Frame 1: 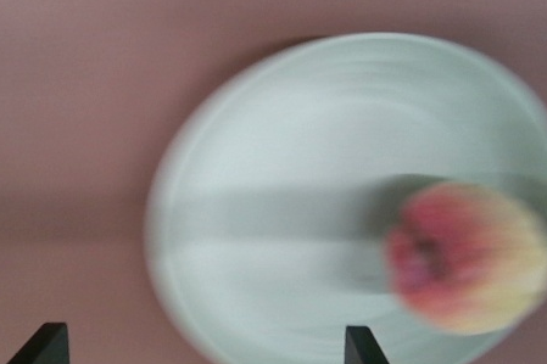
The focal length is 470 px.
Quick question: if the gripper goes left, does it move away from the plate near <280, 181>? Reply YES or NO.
YES
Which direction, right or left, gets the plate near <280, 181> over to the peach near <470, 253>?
right
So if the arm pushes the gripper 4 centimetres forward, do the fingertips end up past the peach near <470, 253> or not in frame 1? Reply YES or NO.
NO
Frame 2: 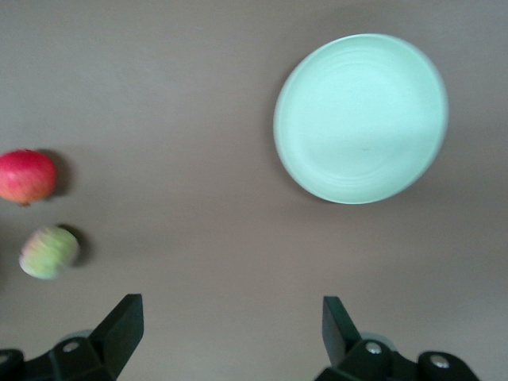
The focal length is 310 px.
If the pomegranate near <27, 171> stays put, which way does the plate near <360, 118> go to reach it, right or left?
left
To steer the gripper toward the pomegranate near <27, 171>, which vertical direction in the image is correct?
up
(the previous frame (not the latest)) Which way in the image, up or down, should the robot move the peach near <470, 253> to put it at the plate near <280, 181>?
up
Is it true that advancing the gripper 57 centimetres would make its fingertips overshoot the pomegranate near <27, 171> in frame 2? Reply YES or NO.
YES
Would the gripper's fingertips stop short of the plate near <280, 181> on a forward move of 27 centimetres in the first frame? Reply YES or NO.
NO
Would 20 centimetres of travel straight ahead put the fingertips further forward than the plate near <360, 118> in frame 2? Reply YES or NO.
NO
